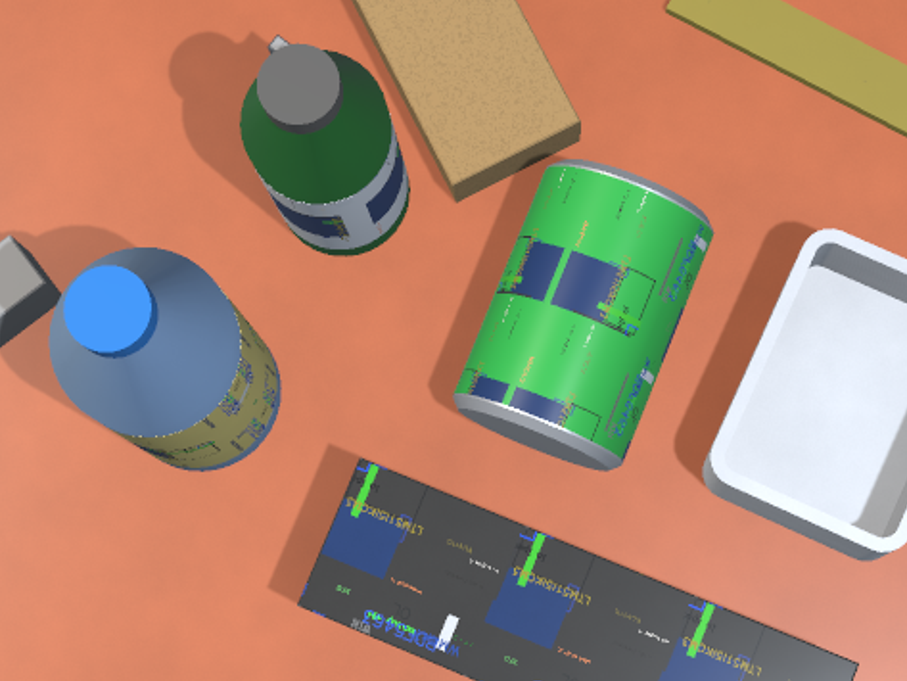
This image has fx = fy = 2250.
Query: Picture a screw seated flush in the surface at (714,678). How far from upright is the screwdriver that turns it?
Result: 0 degrees
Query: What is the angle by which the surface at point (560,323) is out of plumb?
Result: 82 degrees
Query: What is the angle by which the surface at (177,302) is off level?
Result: 62 degrees
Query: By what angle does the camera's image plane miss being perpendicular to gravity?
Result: 10 degrees
